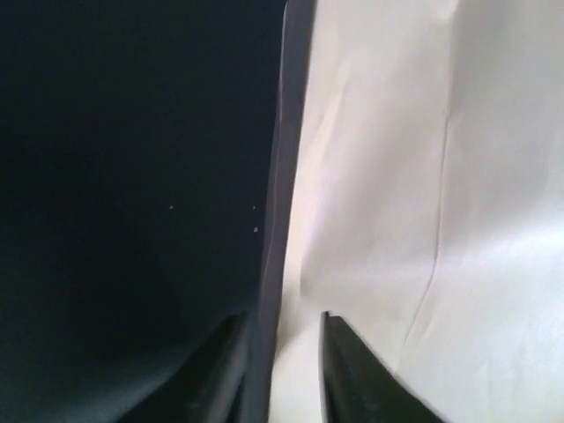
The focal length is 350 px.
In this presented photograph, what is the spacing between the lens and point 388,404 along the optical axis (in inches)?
2.06

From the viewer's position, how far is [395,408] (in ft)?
0.169
